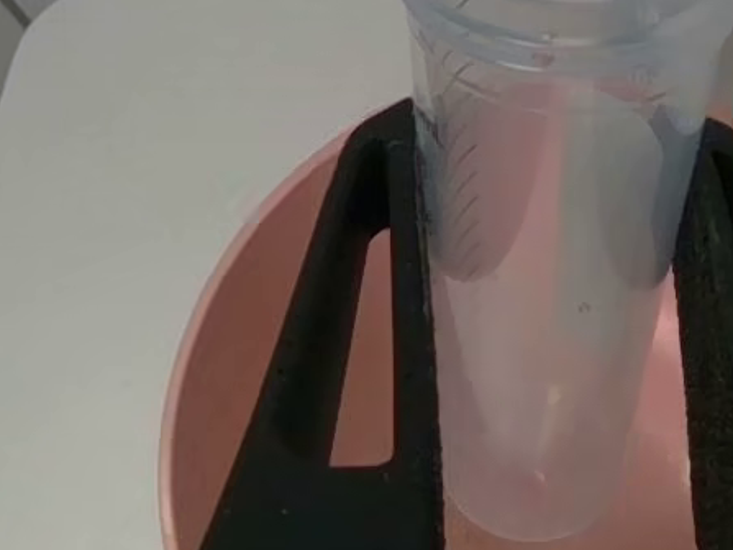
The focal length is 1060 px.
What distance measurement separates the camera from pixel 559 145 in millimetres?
102

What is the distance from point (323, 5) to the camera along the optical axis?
1.035 ft

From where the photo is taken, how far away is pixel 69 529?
0.934ft

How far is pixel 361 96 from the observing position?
305mm

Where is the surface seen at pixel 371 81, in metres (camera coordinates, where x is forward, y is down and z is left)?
(0.306, -0.057, -0.002)

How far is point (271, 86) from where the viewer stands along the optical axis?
311 millimetres

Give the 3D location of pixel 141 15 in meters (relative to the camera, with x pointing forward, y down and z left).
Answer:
(0.325, -0.080, 0.068)

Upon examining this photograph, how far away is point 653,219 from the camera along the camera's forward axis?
11.3 centimetres

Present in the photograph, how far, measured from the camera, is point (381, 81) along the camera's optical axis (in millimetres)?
305

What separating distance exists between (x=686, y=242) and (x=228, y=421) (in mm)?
126

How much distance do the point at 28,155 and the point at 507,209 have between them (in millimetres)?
238

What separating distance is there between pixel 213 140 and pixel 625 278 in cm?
20.9

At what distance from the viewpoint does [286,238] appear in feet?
0.734

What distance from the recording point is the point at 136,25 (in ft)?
1.065

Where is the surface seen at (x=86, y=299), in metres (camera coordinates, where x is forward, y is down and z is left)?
(0.302, 0.006, 0.077)

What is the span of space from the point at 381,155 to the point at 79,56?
9.04 inches
